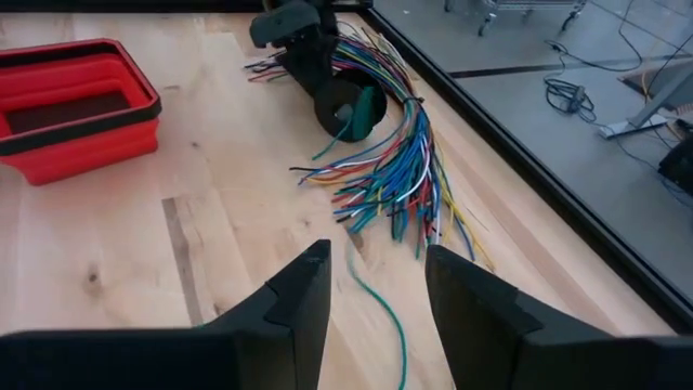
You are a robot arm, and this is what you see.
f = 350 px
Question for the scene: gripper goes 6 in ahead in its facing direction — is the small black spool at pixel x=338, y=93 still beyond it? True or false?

true

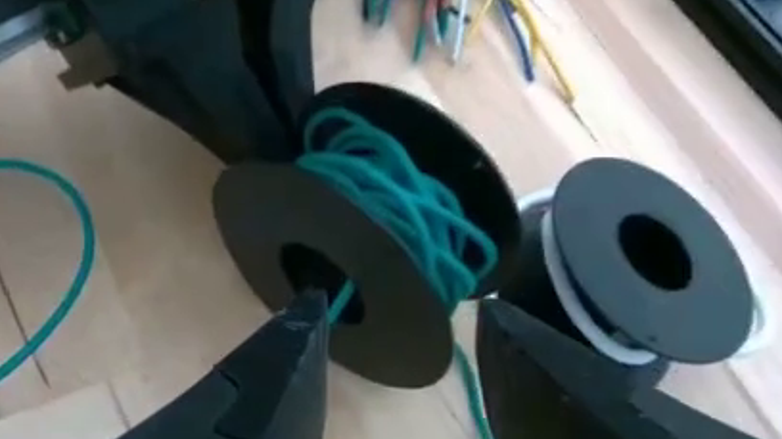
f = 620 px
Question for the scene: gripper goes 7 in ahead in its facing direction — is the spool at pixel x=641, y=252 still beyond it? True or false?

false

